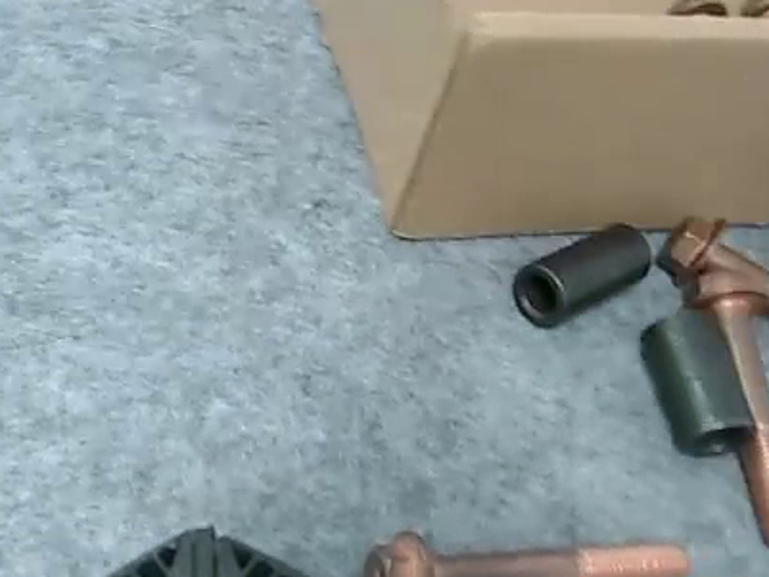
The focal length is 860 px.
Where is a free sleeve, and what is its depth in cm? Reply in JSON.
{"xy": [583, 273], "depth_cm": 22.5}
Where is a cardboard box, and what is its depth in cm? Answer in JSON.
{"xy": [618, 119], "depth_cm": 21.5}
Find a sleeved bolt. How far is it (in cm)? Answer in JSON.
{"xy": [710, 384], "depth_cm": 21.2}
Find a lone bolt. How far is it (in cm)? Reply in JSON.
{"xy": [522, 576], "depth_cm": 18.5}
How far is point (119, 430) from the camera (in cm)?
19.9
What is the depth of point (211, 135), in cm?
25.3
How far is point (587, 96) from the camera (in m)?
0.21
